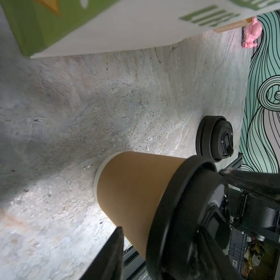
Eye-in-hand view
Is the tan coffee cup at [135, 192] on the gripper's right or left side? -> Left.
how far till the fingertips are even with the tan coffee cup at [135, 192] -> About 2.4 cm.
